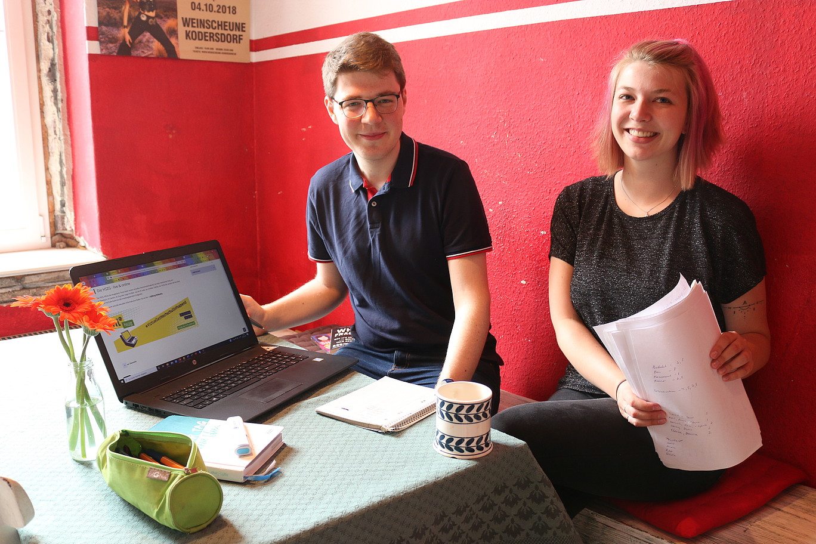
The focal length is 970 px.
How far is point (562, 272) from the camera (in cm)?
206.1
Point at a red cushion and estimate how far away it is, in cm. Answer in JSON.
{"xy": [719, 497], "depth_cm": 183.1}
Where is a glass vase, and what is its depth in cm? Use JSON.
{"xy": [83, 411], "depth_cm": 140.6}
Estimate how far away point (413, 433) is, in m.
1.48
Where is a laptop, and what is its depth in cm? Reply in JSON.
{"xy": [192, 339], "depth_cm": 172.1}
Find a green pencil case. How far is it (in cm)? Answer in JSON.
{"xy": [161, 481], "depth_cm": 125.0}
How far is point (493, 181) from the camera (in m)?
2.45
